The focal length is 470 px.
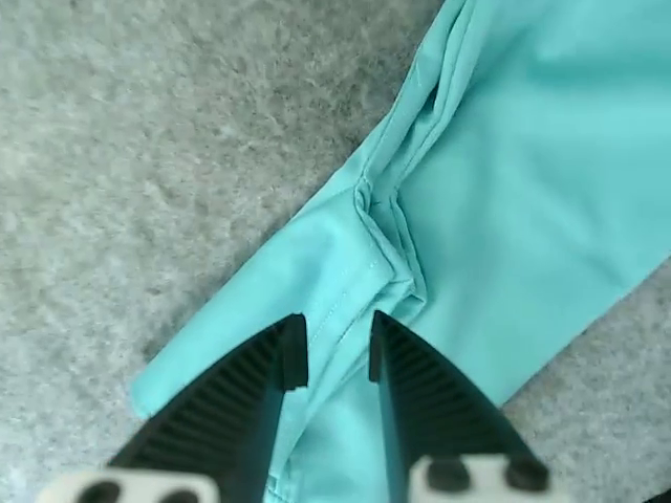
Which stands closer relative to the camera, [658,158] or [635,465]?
[658,158]

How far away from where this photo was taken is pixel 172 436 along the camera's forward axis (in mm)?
87

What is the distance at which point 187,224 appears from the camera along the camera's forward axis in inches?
8.20

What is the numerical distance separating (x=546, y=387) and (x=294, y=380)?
0.493ft

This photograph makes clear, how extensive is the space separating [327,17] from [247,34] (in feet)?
0.105

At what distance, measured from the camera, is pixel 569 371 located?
0.722ft

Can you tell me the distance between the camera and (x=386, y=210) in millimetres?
187

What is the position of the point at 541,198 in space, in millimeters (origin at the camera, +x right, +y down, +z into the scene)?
(87, -23, 198)

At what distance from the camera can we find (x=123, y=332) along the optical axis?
224 mm

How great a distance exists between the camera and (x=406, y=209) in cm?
20.1

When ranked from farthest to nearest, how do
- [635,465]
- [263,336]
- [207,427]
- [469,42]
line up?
[635,465] → [469,42] → [263,336] → [207,427]

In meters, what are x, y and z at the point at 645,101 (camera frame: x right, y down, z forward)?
(0.123, -0.060, 0.187)

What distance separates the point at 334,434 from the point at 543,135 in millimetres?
159

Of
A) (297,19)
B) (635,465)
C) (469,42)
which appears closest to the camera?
(469,42)

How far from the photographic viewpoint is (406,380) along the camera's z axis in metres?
0.104

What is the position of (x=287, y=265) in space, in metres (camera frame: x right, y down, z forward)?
(-0.018, 0.005, 0.188)

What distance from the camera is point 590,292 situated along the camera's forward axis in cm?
20.8

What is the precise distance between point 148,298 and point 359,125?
0.404ft

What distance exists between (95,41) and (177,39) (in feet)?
0.110

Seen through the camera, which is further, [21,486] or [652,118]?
[21,486]

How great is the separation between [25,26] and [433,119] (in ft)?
0.547

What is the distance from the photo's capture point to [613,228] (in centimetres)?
20.1

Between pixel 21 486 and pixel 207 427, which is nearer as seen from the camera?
pixel 207 427
